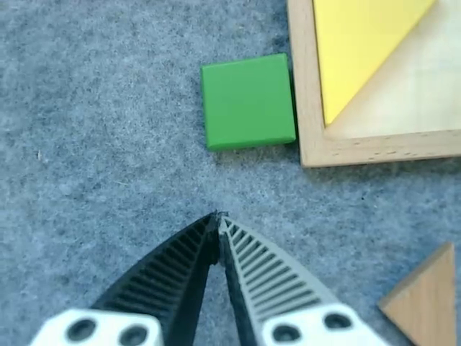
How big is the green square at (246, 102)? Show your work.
Actual size ≈ 3.4 cm
Edges: (203, 107), (291, 97)
Size in pixels = √((291 − 203)² + (107 − 97)²) = 89 px
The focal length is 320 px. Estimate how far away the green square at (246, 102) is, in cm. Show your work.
Distance from the camera = focal length × actual size / size in pixels = 320 × 3.4 / 89 = 12.2 cm
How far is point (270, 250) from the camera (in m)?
0.100
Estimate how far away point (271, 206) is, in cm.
12.9
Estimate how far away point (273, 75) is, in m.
0.123
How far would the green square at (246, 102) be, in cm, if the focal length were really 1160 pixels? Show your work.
Distance from the camera = focal length × actual size / size in pixels = 1160 × 3.4 / 89 = 44.3 cm
